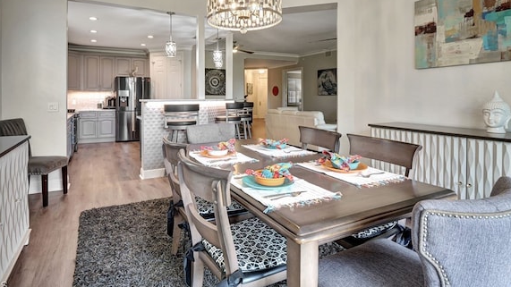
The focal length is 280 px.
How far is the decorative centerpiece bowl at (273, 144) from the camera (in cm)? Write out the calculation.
Endpoints: (260, 143), (287, 144)
True span ≈ 22.7 cm
Span in the image = √((287 − 260)² + (144 − 143)²) = 27 px
Depth = focal length × true span / span in the image = 280 × 22.7 / 27 = 235.4 cm
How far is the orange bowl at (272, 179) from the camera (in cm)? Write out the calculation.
Endpoints: (253, 176), (284, 181)
True span ≈ 15.2 cm
Span in the image = √((284 − 253)² + (181 − 176)²) = 31 px
Depth = focal length × true span / span in the image = 280 × 15.2 / 31 = 137.3 cm
